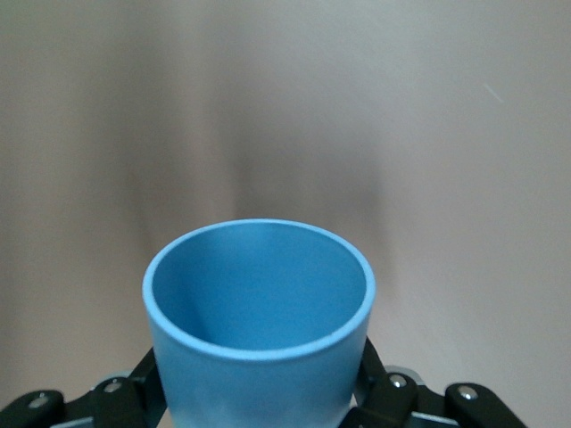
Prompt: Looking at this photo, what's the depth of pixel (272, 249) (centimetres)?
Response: 15.7 cm from the camera.

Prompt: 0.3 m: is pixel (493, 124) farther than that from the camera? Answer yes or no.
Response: no

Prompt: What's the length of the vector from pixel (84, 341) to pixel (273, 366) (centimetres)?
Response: The distance is about 26.7 cm.

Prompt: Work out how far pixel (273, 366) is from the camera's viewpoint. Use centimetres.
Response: Close to 9.1 cm.

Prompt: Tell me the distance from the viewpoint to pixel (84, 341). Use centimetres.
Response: Approximately 28.8 cm.

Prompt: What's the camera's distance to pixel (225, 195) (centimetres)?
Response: I'd say 26.1 cm.

